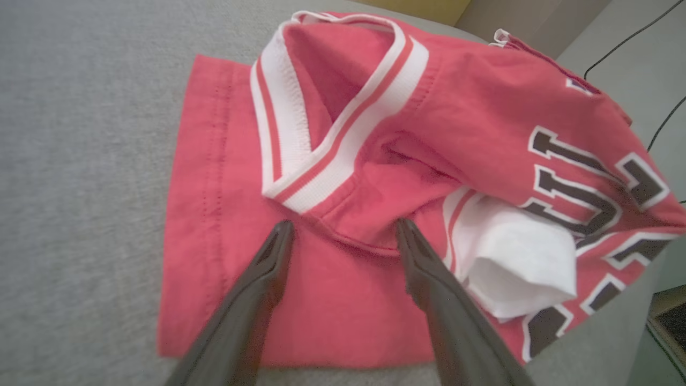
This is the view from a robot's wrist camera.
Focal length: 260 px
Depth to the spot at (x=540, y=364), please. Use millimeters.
around 140 millimeters
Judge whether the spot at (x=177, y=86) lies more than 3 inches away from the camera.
yes
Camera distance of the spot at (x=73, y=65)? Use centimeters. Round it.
around 11 centimeters
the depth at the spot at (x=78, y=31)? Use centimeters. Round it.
around 13 centimeters
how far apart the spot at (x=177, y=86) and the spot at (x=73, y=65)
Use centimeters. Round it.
around 4 centimeters
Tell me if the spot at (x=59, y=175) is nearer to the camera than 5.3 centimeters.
no
